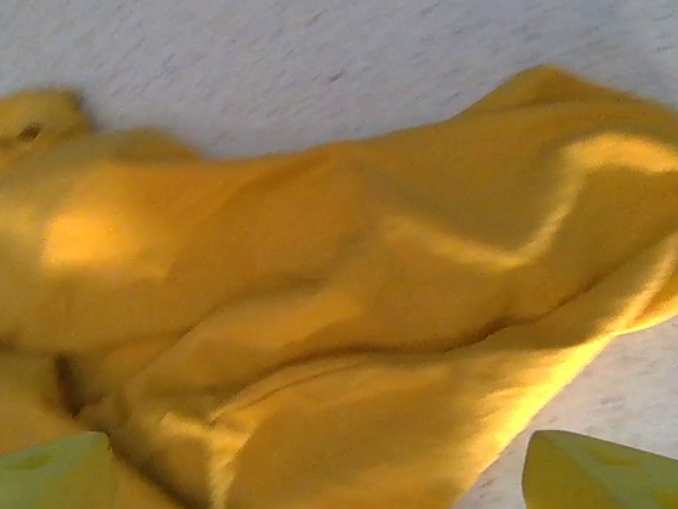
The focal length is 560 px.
Operator: What's the distance to the surface at (157,275) from the camera position in cm?
Robot: 29.5 centimeters
Operator: The surface at (606,212) to the surface at (346,170), how far in cm?
Robot: 11.5 centimeters
Operator: Let me know the depth of the surface at (346,170). (Unit: cm)
Robot: 27.0 centimeters
Operator: closer to camera: the surface at (549,262) or the surface at (187,384)?
Robot: The surface at (549,262)
Operator: between the surface at (661,250) and the surface at (32,325) which is further from camera
Robot: The surface at (32,325)
